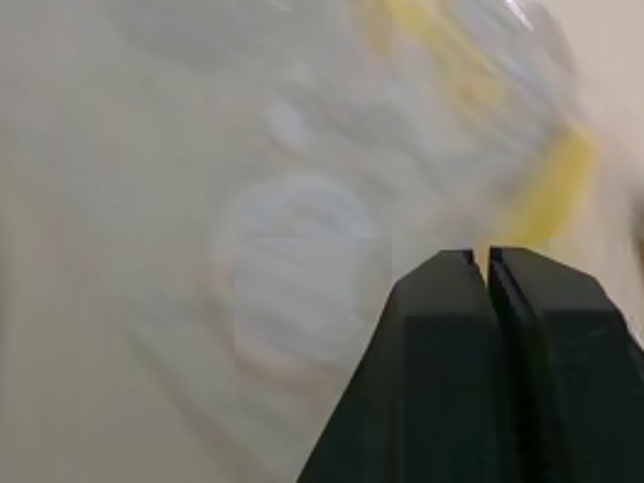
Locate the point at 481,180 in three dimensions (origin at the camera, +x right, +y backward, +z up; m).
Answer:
(0.042, -0.256, 0.017)

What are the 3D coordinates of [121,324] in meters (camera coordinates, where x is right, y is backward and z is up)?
(-0.030, -0.149, -0.012)

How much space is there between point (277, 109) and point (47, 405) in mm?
87

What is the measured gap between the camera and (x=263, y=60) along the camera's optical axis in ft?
0.662

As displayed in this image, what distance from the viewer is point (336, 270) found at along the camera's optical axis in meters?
0.193

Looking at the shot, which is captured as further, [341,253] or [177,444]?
[341,253]

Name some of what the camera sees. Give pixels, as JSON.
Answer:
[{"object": "clear plastic bag", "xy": [221, 52]}]

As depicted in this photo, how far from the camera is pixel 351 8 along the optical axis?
238 millimetres

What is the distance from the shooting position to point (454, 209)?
23.8cm

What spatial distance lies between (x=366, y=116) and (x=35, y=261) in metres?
0.102

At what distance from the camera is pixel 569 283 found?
0.279ft

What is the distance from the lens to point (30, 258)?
0.464 feet

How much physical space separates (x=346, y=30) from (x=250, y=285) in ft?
0.282

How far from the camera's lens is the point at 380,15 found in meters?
0.249

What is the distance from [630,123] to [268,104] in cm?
22.2

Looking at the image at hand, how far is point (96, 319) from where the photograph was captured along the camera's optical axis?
0.479 feet

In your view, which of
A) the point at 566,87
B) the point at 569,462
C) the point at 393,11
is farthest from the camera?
the point at 566,87
